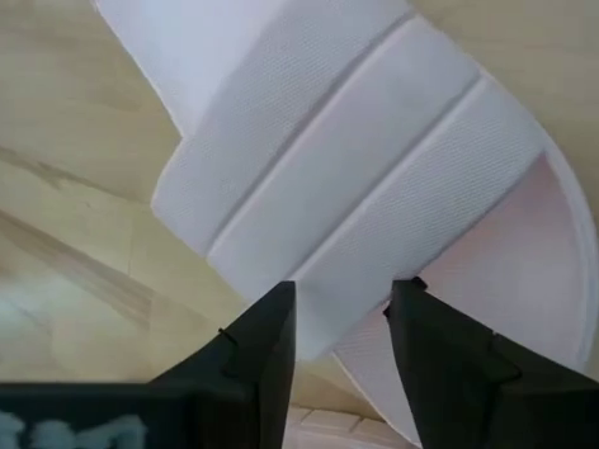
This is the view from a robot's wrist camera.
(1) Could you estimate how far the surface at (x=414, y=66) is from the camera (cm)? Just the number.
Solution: 9.6
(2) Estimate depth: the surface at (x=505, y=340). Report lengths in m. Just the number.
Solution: 0.071
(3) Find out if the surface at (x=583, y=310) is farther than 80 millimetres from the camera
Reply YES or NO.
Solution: YES.
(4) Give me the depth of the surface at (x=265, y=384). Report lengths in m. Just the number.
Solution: 0.065
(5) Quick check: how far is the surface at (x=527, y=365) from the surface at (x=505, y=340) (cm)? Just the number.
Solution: 1.0
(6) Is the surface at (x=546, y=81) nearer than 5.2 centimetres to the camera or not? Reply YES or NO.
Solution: NO.
